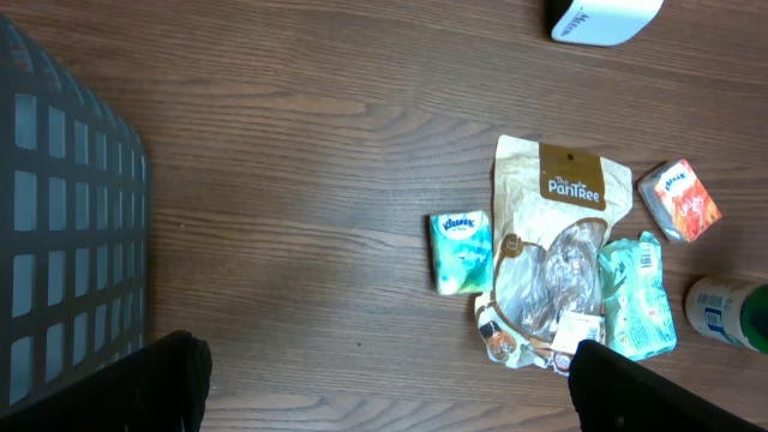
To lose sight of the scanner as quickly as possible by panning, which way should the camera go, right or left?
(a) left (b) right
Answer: (a)
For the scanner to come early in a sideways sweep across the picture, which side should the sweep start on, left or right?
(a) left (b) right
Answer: (b)
